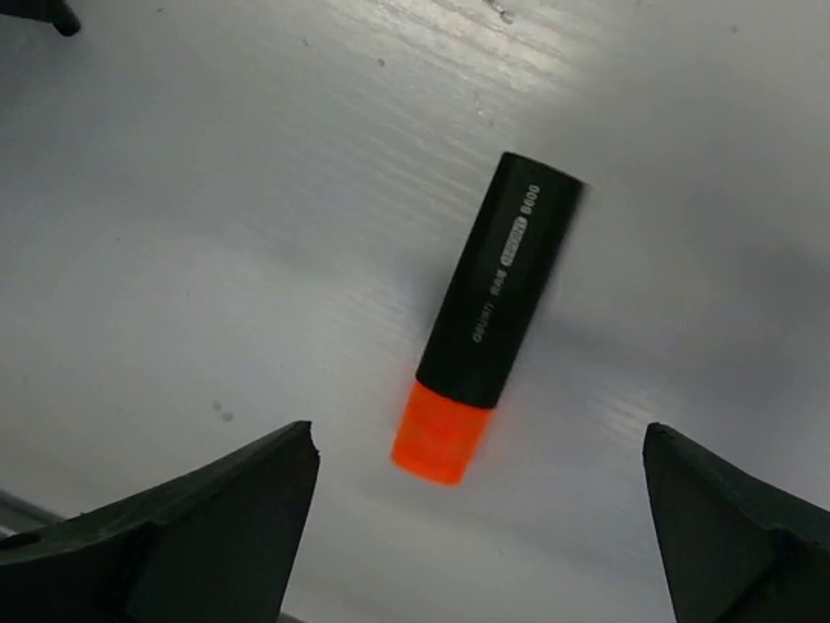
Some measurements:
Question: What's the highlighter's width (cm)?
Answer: 2.5cm.

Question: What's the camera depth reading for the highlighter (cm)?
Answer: 16.2cm.

